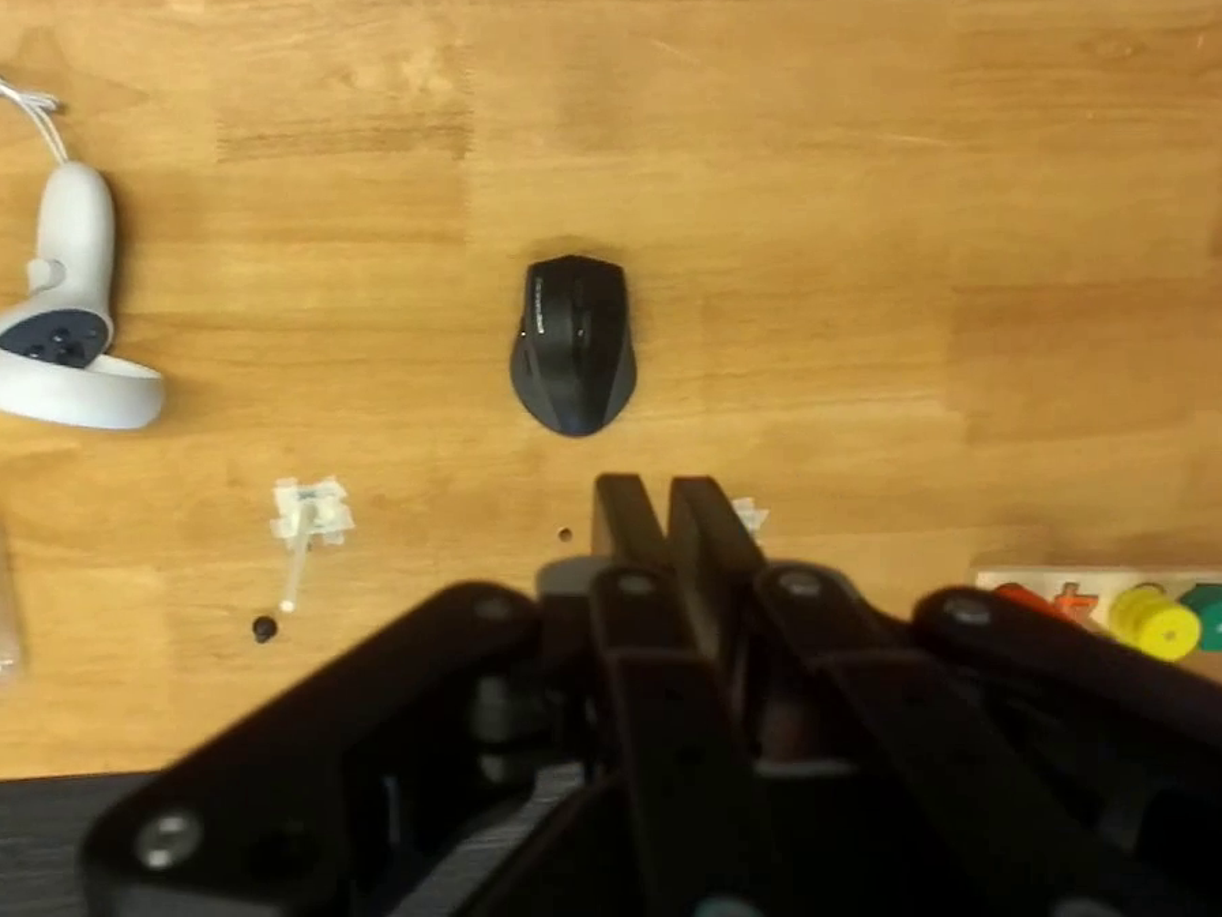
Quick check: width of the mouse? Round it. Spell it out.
Seven centimetres.
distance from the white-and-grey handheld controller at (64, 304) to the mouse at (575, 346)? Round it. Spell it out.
Twenty-seven centimetres.
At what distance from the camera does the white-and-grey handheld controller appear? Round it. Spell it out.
Fifty-two centimetres.
